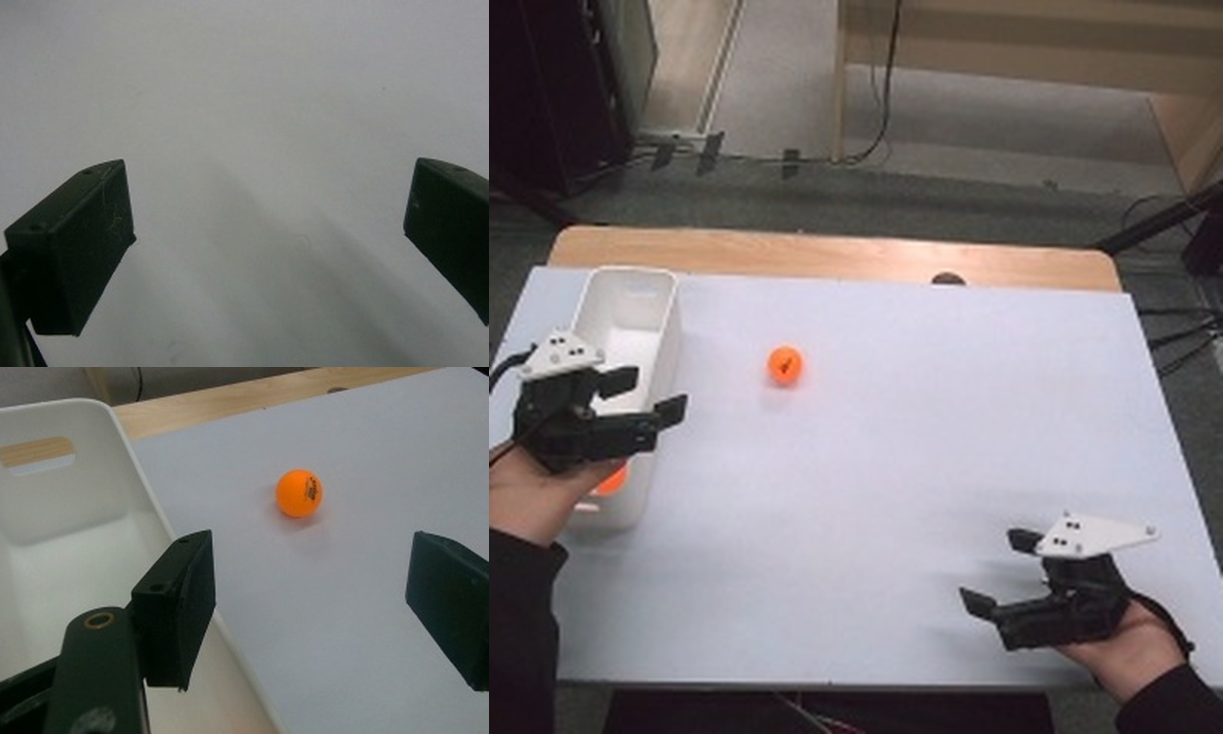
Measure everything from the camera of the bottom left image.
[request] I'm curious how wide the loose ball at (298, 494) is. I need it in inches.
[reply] 1.5 in.
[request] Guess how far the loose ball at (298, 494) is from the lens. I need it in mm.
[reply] 269 mm.
